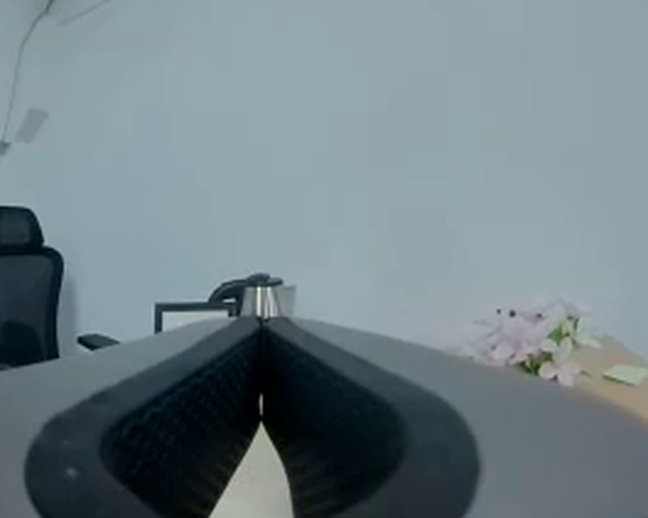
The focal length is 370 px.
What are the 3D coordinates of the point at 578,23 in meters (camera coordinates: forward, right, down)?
(0.790, 0.719, -0.568)

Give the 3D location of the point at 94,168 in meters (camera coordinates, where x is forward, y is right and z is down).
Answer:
(1.243, -0.890, -0.313)

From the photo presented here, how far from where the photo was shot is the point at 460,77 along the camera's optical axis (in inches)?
35.22

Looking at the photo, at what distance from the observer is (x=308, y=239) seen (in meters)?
1.058

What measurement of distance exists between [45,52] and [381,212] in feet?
5.570

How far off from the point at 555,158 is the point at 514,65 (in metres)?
0.264

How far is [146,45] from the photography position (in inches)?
44.22

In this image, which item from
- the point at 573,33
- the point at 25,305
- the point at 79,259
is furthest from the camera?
the point at 79,259

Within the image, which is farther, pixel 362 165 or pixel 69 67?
pixel 69 67

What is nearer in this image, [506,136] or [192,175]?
[506,136]

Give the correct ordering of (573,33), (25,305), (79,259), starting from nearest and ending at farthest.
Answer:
(573,33), (25,305), (79,259)

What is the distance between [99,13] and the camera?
3.841ft

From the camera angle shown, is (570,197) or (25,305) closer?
(570,197)

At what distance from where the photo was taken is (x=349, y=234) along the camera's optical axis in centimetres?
102.8

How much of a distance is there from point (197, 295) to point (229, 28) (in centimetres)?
89.8

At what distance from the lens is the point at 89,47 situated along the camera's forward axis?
1202 millimetres

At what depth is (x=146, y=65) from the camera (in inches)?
44.59

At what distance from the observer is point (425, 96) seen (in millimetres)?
924

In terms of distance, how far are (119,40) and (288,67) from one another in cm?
78.8

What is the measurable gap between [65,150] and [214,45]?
32.46 inches

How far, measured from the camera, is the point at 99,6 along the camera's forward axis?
1.165 m

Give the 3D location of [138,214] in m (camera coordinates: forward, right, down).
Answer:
(1.207, -0.648, -0.131)

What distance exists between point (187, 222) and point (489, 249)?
887 millimetres
